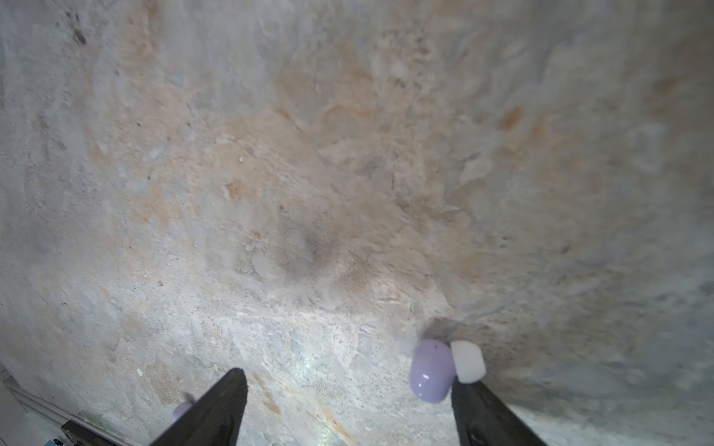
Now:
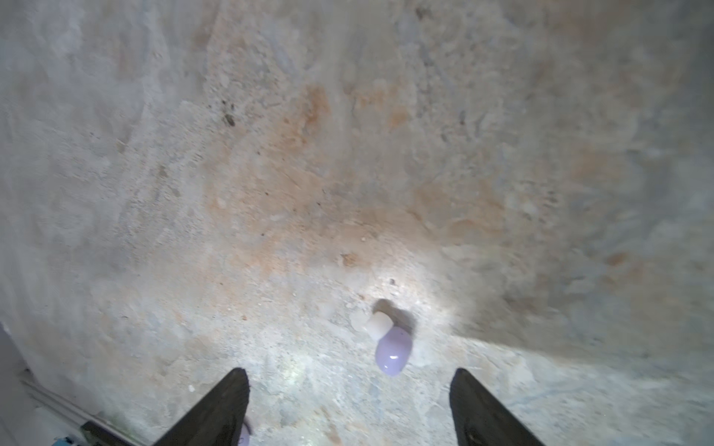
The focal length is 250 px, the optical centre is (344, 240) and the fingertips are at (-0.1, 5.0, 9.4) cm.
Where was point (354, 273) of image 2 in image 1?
[243, 206]
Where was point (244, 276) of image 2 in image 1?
[147, 233]
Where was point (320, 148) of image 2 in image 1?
[171, 49]
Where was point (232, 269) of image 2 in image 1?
[135, 227]
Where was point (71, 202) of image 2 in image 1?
out of view
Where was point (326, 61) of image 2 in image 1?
out of view
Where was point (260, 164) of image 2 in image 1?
[122, 87]
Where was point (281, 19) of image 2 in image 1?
out of view
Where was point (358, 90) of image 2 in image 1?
out of view
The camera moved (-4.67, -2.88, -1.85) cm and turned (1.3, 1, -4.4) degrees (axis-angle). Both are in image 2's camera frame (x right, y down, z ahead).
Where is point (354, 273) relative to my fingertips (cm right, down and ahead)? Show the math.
Same point in image 1: (243, 206)
Lens distortion: small
Corrected for the turn = (243, 206) rotated by (-1.3, -1, 4.4) degrees = (241, 204)
Parallax in x = 241 − 354 = -113 px
Pixels from centre = 241 − 344 = -103 px
Depth = (focal length × move right − pixels from centre × move ahead) / parallax = (250 × (-4.67) − (-103) × (-1.85)) / (-113) = (-1167.5 − 190.55) / (-113) = -1358.05 / (-113) = 12.0 cm
Right of the camera = (x − centre x) × depth / focal length = (354 − 344) × 12.0 / 250 = 0.5 cm
Down from the camera = (y − centre y) × depth / focal length = (273 − 240) × 12.0 / 250 = 1.6 cm
From the fingertips = (right, down, depth) − fingertips = (0.5, 1.6, 12.0) − (-0.1, 5.0, 9.4) = (0.6, -3.4, 2.6) cm
If I closed now, would that point be between the fingertips? no
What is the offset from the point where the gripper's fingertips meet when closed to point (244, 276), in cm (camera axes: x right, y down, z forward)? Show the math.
Same point in image 1: (147, 233)
Lens distortion: small
Corrected for the turn = (147, 233) rotated by (-1.3, -1, 4.4) degrees = (141, 223)
Parallax in x = 141 − 244 = -103 px
Pixels from centre = 141 − 344 = -203 px
Depth = (focal length × move right − pixels from centre × move ahead) / parallax = (250 × (-4.67) − (-203) × (-1.85)) / (-103) = (-1167.5 − 375.55) / (-103) = -1543.05 / (-103) = 15.0 cm
Right of the camera ≈ -5.9 cm
Down from the camera ≈ 2.0 cm
From the fingertips = (right, down, depth) − fingertips = (-5.9, 2.0, 15.0) − (-0.1, 5.0, 9.4) = (-5.8, -3.0, 5.6) cm
If I closed now, would that point be between the fingertips? no
